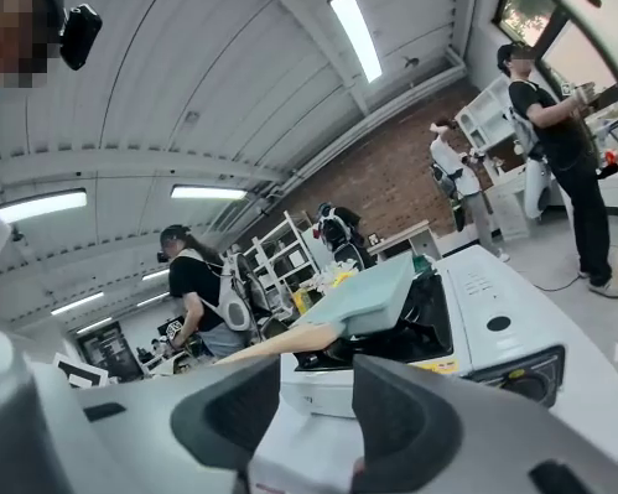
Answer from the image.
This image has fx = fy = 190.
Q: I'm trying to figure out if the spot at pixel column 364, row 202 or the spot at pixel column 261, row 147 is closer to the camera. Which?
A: The spot at pixel column 261, row 147
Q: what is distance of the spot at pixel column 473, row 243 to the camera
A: About 260 centimeters
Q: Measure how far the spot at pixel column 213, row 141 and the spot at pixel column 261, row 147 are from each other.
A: About 88 centimeters
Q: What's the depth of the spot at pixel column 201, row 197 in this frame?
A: About 264 centimeters
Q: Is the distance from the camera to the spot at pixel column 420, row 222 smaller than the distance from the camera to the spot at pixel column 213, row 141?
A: No
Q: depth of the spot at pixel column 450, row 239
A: About 282 centimeters
